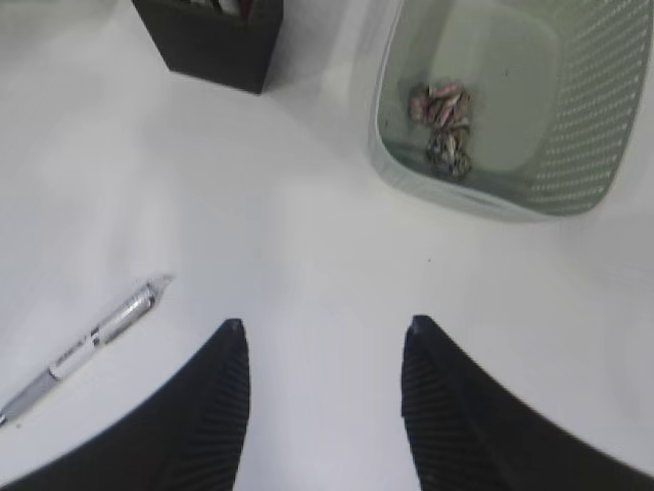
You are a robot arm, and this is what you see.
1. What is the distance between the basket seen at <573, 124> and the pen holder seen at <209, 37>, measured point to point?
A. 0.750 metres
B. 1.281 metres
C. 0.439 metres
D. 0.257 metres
D
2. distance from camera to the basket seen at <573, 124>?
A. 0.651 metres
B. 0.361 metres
B
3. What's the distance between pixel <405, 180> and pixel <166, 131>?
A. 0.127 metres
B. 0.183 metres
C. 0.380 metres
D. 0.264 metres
B
